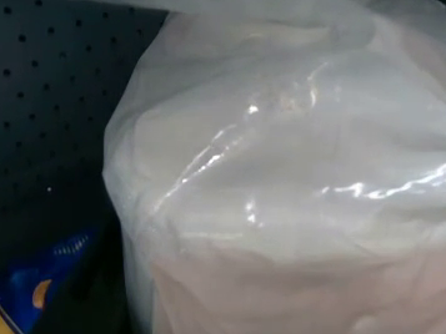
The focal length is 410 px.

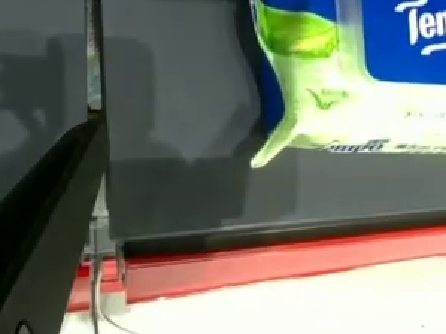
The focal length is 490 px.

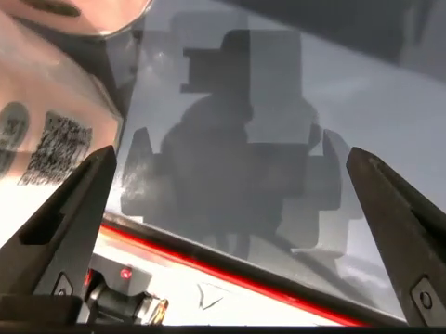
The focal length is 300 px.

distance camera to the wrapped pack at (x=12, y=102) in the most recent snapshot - 0.084m
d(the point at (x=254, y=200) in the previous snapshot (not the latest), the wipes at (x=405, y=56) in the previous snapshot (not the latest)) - 0.100m
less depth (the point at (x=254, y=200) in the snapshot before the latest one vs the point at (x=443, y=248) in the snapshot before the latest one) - the point at (x=254, y=200) in the snapshot before the latest one
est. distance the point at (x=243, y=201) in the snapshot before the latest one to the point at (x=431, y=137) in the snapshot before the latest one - 0.099m
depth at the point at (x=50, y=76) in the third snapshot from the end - 0.387m
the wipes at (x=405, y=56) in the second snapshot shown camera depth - 0.221m
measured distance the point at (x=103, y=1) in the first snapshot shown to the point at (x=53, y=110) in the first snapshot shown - 0.115m
